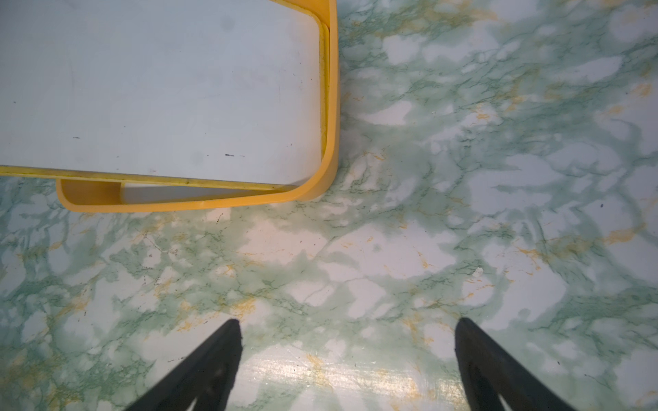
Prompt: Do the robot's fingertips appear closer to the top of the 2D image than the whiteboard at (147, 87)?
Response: No

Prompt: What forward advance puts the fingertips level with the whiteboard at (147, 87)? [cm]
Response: About 14.3 cm

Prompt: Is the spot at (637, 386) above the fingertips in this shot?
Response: No

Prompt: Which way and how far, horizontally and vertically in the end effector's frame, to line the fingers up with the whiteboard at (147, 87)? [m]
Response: Left: 0.159 m, then up: 0.082 m

